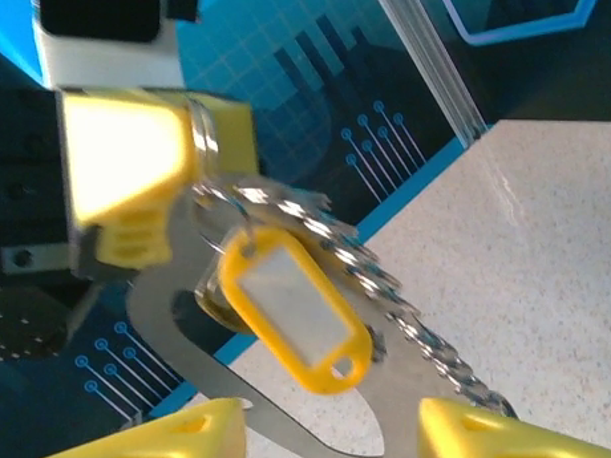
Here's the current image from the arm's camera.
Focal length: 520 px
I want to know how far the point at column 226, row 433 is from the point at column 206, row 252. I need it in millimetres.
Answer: 63
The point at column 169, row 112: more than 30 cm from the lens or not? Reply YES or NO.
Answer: NO
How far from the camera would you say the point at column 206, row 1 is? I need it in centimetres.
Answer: 74.2
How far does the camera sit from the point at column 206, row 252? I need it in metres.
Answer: 0.137
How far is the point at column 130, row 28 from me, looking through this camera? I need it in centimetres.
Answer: 18.9
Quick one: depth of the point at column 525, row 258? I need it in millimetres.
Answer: 566
